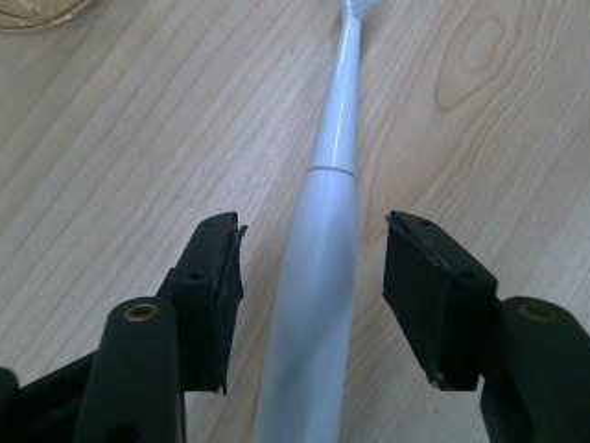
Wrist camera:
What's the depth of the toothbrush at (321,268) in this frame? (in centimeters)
12 cm

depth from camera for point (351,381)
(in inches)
5 in

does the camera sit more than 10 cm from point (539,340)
Nope

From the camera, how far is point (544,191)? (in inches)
6 in

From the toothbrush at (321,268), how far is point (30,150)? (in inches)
5 in

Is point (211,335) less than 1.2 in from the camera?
Nope

